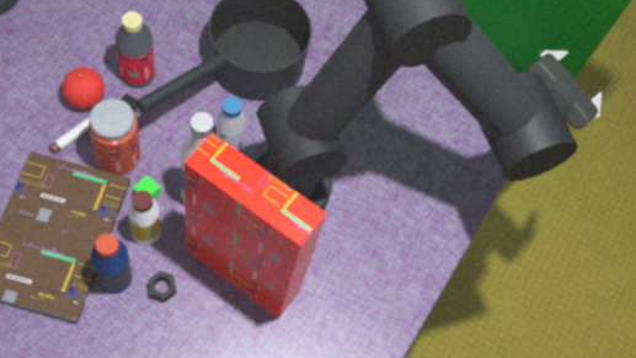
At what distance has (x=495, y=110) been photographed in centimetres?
109.2

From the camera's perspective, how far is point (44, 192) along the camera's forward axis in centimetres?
131.5

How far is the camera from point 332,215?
4.531ft

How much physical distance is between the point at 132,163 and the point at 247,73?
0.233 m

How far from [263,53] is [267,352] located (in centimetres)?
52.3

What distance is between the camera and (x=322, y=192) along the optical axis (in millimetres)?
1358

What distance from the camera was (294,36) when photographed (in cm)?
150.8

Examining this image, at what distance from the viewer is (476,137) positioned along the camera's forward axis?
148.0 centimetres

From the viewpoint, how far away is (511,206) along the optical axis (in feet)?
7.178

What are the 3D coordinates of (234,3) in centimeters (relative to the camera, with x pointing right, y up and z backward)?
(-14.2, 29.8, -145.6)

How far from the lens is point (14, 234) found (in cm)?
127.9

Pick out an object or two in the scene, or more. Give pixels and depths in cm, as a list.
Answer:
- bottle (135, 52): 134.1 cm
- jar (115, 135): 125.4 cm
- box (249, 224): 108.2 cm
- nut (161, 278): 128.6 cm

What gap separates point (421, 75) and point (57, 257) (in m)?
0.689

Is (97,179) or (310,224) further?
(97,179)

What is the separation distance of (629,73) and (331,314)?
1.469 meters

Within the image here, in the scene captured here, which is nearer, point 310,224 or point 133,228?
point 310,224

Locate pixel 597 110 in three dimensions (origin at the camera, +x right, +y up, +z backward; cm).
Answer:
(41.0, 10.2, -129.9)
